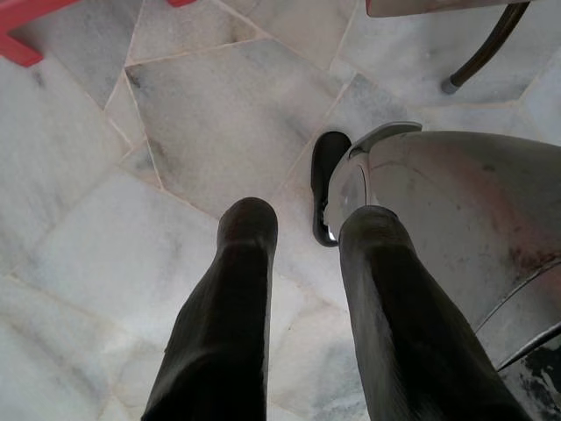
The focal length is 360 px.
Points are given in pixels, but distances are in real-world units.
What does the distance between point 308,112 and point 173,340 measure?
1.860 feet

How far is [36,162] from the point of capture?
2.040 ft

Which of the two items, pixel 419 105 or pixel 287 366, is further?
pixel 287 366

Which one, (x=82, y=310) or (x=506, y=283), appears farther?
(x=82, y=310)

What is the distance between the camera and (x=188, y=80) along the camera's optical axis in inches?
23.23

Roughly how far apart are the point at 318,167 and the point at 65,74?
0.449 metres

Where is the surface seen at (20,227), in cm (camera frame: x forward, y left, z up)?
(65.1, 48.5, -3.8)

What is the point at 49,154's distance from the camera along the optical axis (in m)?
0.619

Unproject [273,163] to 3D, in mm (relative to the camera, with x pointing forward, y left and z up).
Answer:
(622, 16, 76)

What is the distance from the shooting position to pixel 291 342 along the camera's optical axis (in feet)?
2.309

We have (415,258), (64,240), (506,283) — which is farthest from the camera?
(64,240)

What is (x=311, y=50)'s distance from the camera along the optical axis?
0.575 metres

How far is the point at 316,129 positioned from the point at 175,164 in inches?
10.00

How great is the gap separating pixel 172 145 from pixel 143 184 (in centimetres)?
8.9

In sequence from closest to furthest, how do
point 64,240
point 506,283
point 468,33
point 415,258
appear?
point 415,258 → point 506,283 → point 468,33 → point 64,240

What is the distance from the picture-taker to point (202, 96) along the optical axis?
1.956 feet

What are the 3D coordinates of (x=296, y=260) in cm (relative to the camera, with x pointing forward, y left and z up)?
(66.3, -2.5, -10.0)

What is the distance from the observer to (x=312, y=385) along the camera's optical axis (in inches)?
28.13

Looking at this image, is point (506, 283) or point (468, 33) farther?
point (468, 33)

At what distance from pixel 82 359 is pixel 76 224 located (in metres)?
0.274

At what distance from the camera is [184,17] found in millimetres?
566

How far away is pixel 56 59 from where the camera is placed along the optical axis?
0.580 meters

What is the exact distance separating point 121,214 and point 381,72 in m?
0.517
